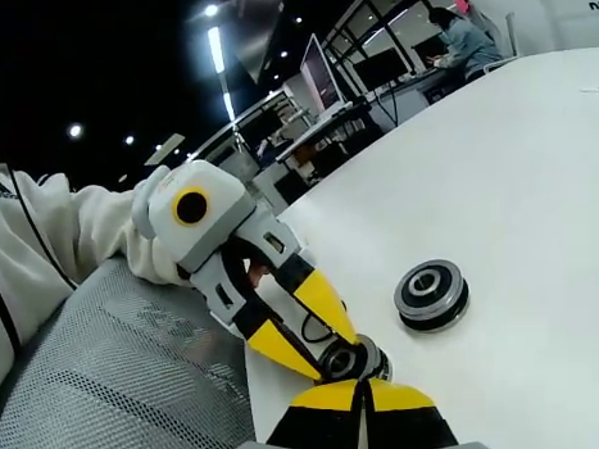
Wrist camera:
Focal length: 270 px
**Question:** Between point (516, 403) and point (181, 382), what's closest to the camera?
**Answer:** Point (516, 403).

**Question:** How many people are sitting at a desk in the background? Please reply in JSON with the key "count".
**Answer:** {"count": 1}

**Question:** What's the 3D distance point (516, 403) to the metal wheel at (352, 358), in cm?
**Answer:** 8.6 centimetres.

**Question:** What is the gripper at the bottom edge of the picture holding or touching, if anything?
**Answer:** Its yellow-and-black fingertips appear to be at a round metal part with a hole in its centre.

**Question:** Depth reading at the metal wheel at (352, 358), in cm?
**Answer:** 12.8 centimetres.

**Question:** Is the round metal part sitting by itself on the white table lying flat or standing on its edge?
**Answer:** Lying flat

